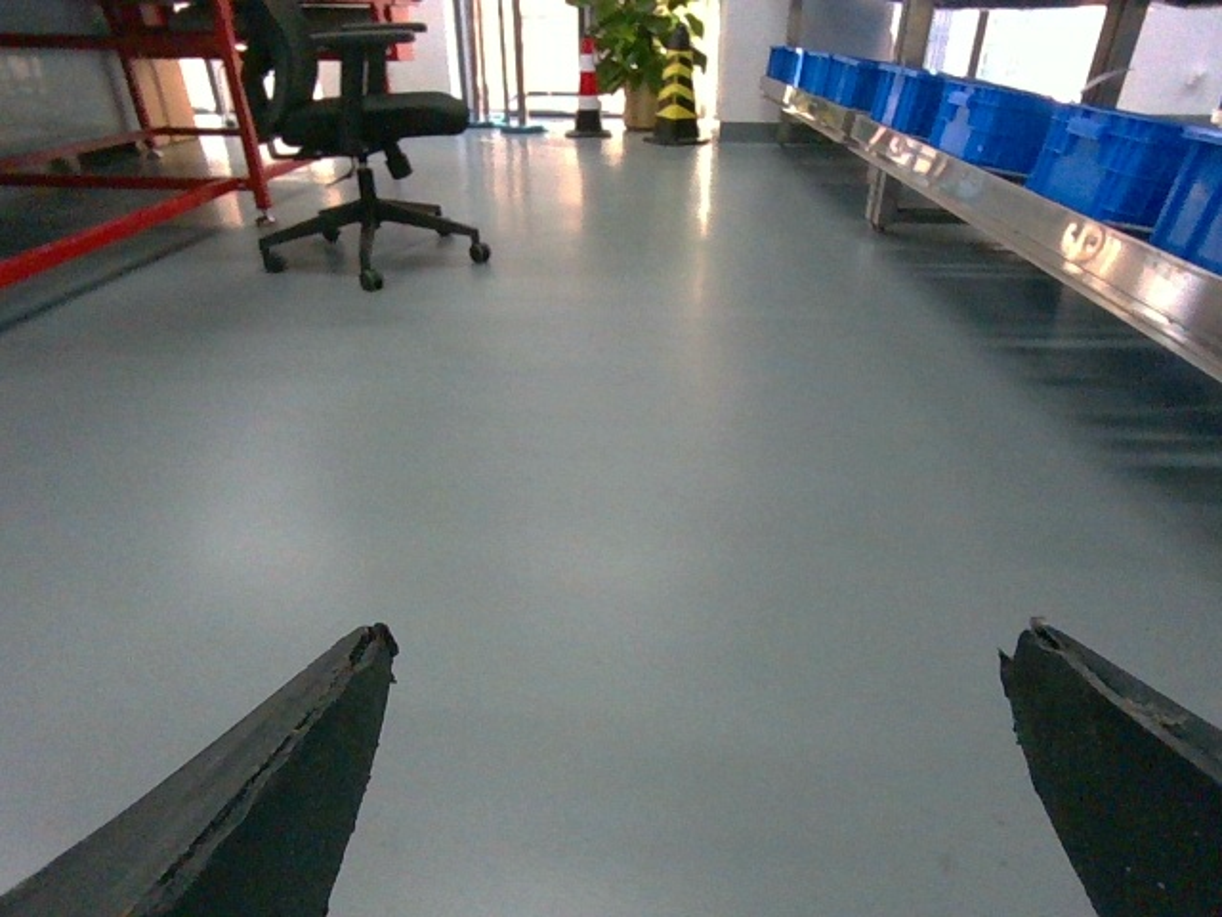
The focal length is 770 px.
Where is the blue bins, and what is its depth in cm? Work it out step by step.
Pixel: (1032, 134)
Edge pixels: (976, 165), (1003, 86)
Apparent span = sqrt((1003 - 976)**2 + (165 - 86)**2) = 83 px
Real span ~ 17.8 cm
Distance = focal length * real span / apparent span = 770 * 17.8 / 83 = 165.1 cm
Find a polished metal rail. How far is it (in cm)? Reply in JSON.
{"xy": [1070, 239], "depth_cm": 124.3}
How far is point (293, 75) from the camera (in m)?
1.924
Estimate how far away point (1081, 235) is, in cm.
121.4
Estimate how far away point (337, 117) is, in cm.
194.5
